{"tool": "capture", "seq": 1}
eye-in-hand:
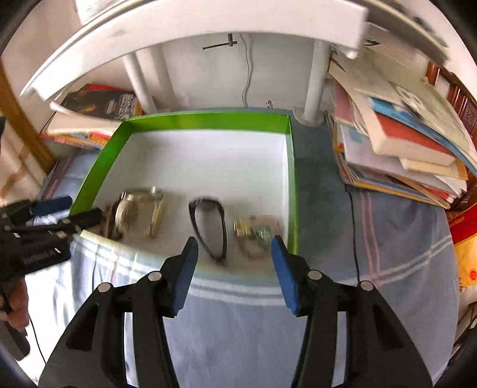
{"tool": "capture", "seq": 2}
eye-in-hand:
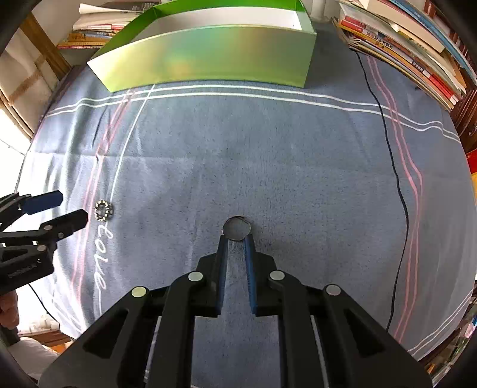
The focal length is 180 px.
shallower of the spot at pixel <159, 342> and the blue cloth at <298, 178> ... spot at pixel <159, 342>
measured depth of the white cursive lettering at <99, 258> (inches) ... 5.4
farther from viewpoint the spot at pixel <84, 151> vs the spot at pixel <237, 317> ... spot at pixel <84, 151>
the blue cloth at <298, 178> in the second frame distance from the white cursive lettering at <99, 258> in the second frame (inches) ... 8.0
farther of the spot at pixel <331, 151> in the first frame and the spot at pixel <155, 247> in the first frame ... spot at pixel <331, 151> in the first frame
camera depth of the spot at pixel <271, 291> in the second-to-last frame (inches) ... 7.2
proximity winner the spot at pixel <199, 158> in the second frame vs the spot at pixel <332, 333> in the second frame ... spot at pixel <332, 333> in the second frame
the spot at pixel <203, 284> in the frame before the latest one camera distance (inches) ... 7.6
